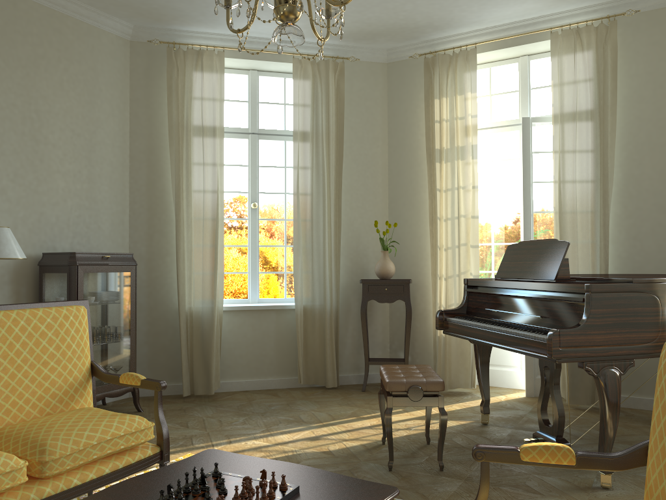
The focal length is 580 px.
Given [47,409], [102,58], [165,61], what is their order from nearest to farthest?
[47,409] → [102,58] → [165,61]

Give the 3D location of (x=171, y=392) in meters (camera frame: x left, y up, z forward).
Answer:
(1.59, -1.41, 5.68)

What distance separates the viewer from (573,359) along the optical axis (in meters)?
3.19

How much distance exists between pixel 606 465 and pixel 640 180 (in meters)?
4.07

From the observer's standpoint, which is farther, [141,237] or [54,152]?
[141,237]

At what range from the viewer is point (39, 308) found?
2.86m

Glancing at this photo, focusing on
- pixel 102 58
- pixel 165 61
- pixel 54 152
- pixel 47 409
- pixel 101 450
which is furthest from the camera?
pixel 165 61

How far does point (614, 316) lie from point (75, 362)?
2.92m

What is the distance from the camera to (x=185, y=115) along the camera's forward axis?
223 inches

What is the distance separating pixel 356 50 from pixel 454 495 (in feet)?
15.2

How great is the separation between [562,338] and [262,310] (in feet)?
11.3

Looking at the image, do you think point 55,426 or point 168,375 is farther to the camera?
point 168,375

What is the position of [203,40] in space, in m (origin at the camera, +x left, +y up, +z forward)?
(1.31, 2.11, 5.81)

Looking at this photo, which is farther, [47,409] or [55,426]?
[47,409]

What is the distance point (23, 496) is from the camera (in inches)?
85.2

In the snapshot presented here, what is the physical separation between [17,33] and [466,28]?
4.05 meters

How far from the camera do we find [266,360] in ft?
19.5

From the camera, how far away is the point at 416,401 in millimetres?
3516

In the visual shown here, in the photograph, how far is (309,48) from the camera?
19.9ft

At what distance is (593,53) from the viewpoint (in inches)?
202

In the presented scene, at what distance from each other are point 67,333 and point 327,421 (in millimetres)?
2389

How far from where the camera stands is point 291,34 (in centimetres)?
230

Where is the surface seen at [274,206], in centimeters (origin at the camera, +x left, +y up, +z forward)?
(64, 47, 633)
